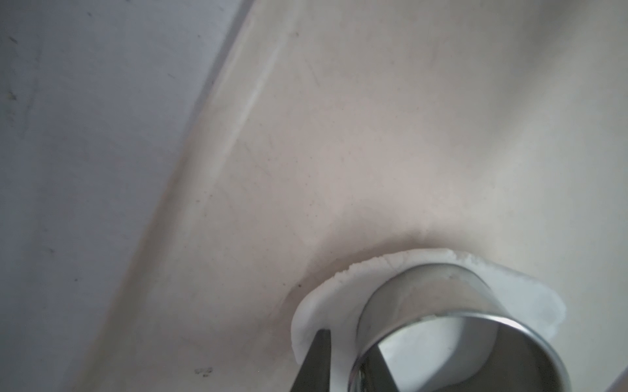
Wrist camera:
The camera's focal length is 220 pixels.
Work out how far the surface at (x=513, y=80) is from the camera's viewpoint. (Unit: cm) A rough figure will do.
9
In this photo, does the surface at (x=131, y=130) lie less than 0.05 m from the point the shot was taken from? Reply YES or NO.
NO.
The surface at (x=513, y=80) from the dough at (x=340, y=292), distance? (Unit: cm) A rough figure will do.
11
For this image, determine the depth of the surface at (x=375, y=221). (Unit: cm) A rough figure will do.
10
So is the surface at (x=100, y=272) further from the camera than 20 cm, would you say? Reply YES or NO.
NO.
